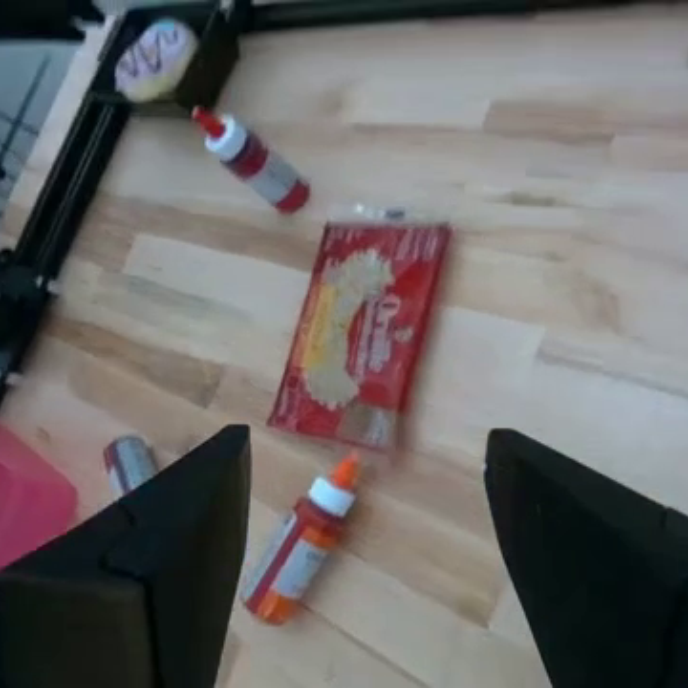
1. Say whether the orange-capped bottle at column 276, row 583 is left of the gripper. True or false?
true
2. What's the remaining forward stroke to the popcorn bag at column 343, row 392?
about 29.0 centimetres
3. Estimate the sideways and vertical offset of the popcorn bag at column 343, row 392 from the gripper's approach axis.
right 0.9 centimetres, then down 12.2 centimetres
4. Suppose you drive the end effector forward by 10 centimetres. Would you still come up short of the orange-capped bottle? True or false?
true
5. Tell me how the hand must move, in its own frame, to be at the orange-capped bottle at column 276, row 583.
left 3.4 centimetres, then down 21.9 centimetres, then forward 21.5 centimetres
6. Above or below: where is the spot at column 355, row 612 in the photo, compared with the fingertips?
below
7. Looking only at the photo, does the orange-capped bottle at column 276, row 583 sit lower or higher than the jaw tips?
lower
